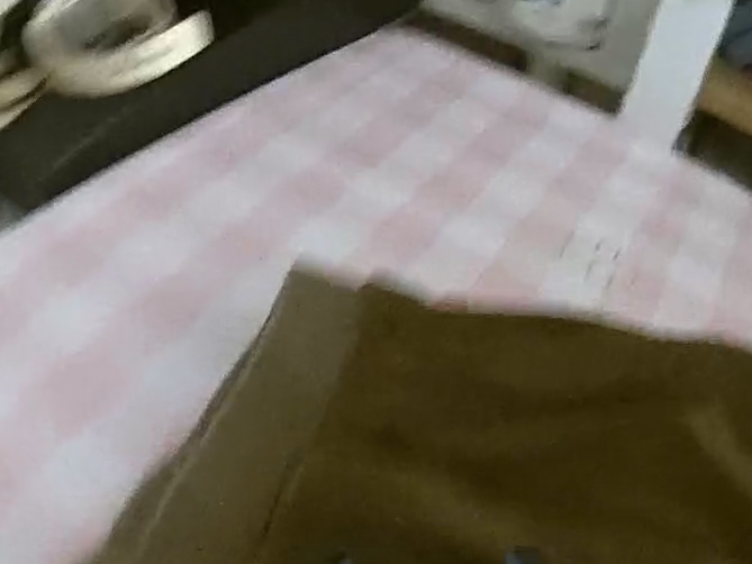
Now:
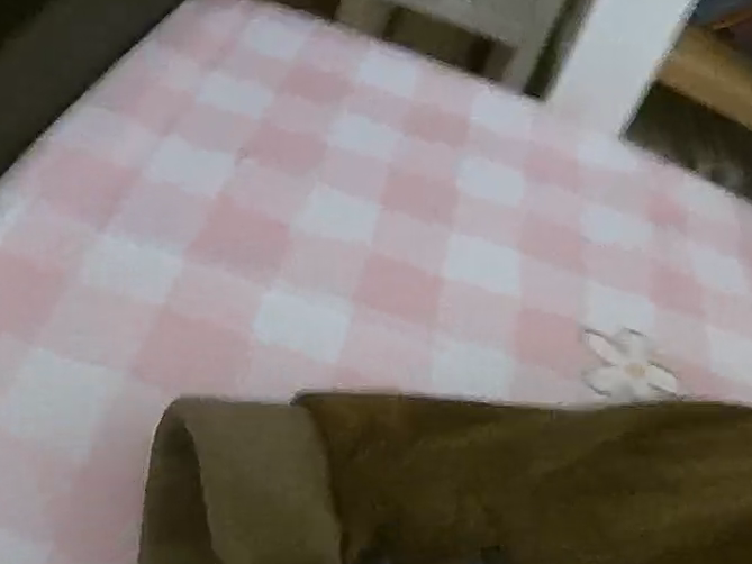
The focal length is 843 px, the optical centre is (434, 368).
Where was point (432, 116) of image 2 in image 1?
[522, 114]
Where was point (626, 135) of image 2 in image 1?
[678, 147]
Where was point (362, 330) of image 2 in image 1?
[418, 203]
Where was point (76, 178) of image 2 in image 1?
[275, 109]
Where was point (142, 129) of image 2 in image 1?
[322, 93]
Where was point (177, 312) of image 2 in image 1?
[311, 175]
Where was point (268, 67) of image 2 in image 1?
[417, 74]
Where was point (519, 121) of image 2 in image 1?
[587, 125]
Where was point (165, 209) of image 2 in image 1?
[323, 131]
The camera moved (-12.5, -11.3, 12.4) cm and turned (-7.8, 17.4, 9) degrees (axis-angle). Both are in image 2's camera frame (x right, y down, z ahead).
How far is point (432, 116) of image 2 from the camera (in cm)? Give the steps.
Same point in image 1: (522, 114)
Lens distortion: too large to triangulate
Depth ≈ 34.7 cm
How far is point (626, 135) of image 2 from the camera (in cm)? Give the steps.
Same point in image 1: (678, 147)
Lens distortion: too large to triangulate
Depth ≈ 41.1 cm
